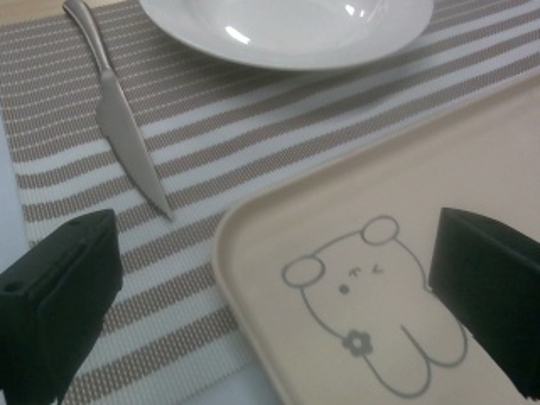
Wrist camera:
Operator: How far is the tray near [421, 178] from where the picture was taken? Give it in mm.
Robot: 213
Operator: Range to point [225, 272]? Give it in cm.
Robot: 16.5
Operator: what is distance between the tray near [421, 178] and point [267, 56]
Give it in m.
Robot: 0.114
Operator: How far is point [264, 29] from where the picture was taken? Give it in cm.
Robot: 27.9
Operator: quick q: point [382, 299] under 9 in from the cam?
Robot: yes
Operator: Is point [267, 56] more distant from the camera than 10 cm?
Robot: yes
